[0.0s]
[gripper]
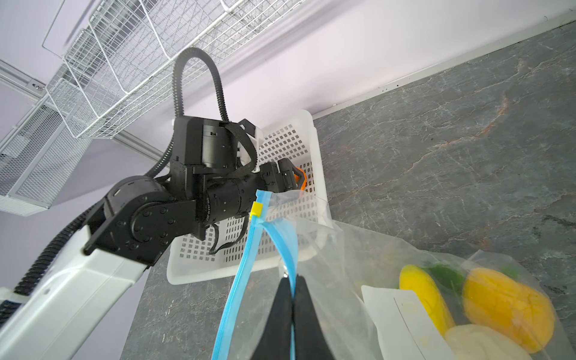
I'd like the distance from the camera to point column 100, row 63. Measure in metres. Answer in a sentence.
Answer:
The distance between the lens and point column 100, row 63 is 0.450 m.
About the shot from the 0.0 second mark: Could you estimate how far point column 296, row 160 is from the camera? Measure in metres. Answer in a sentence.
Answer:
The distance between the lens and point column 296, row 160 is 0.478 m.
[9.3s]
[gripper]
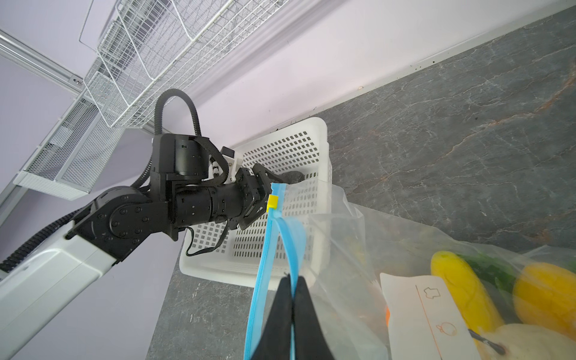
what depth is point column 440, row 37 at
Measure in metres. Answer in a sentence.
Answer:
The distance between the camera and point column 440, row 37 comes out to 0.382 m.
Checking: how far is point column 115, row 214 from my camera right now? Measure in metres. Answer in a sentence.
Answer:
From the lens, point column 115, row 214 is about 0.224 m away.
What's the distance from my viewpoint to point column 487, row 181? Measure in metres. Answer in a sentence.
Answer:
The distance from the camera to point column 487, row 181 is 0.267 m.
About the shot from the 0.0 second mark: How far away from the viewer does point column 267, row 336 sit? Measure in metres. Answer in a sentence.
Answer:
The distance between the lens and point column 267, row 336 is 0.061 m.
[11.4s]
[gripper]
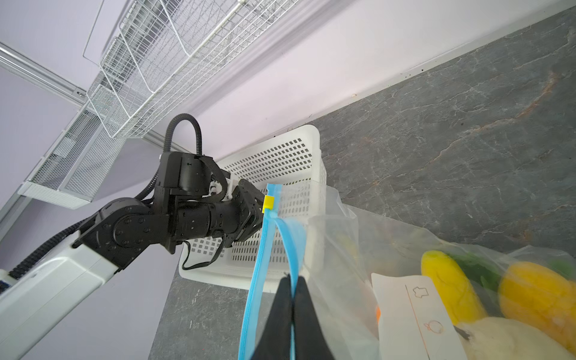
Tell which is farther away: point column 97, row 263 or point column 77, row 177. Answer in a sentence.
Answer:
When point column 97, row 263 and point column 77, row 177 are compared by camera distance, the farther is point column 77, row 177.
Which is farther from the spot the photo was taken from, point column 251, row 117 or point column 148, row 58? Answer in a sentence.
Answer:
Comparing how far point column 251, row 117 and point column 148, row 58 are from the camera, the farther is point column 251, row 117.
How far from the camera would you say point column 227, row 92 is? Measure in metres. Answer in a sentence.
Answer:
Looking through the camera, point column 227, row 92 is about 0.549 m away.
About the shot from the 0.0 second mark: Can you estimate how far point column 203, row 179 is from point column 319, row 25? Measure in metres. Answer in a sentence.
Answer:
The estimated distance from point column 203, row 179 to point column 319, row 25 is 0.346 m.
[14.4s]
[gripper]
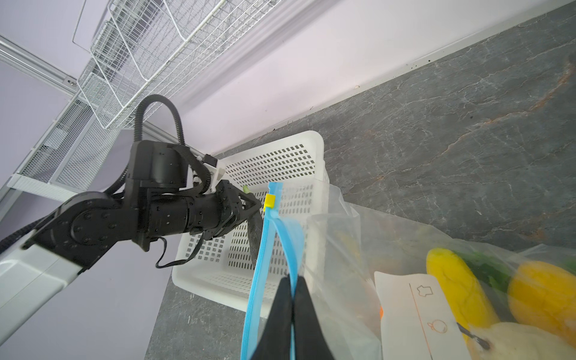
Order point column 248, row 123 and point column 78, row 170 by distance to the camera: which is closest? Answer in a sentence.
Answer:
Point column 248, row 123 and point column 78, row 170 differ in depth, and the closer of them is point column 78, row 170.
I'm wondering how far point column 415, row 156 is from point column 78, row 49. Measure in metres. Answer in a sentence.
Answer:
The 3D distance between point column 78, row 49 and point column 415, row 156 comes to 0.766 m.
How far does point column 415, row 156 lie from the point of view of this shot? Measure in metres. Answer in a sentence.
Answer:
The camera sees point column 415, row 156 at a depth of 0.330 m.
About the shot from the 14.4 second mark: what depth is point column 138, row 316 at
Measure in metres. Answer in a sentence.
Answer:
The estimated depth of point column 138, row 316 from the camera is 0.586 m.
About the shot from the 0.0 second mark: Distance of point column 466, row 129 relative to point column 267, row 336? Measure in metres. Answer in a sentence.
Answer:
A string stretched from point column 267, row 336 to point column 466, row 129 would measure 0.408 m.
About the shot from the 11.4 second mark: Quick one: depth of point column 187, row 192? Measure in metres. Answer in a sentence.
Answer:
Point column 187, row 192 has a depth from the camera of 0.288 m.
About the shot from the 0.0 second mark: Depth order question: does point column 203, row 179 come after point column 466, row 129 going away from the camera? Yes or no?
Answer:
No
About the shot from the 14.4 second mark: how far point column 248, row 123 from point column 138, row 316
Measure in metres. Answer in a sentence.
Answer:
The vector from point column 248, row 123 to point column 138, row 316 has a length of 0.621 m.
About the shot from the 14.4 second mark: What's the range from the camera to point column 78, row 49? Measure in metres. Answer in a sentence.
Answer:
The camera sees point column 78, row 49 at a depth of 0.479 m.
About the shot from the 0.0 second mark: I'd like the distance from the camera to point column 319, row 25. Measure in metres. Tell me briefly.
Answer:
Point column 319, row 25 is at a depth of 0.382 m.
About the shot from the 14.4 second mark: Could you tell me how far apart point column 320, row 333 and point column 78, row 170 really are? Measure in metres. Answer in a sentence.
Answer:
The actual distance between point column 320, row 333 and point column 78, row 170 is close to 0.604 m.
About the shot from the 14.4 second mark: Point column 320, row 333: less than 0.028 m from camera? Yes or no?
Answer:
No
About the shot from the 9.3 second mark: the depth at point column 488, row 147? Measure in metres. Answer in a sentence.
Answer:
The distance between the camera and point column 488, row 147 comes out to 0.281 m.
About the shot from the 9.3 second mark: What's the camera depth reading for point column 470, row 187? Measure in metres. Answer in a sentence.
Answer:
Measured from the camera, point column 470, row 187 is 0.275 m away.
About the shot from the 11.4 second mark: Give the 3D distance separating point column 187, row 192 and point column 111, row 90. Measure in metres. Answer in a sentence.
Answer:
Taking depth into account, point column 187, row 192 and point column 111, row 90 are 0.450 m apart.
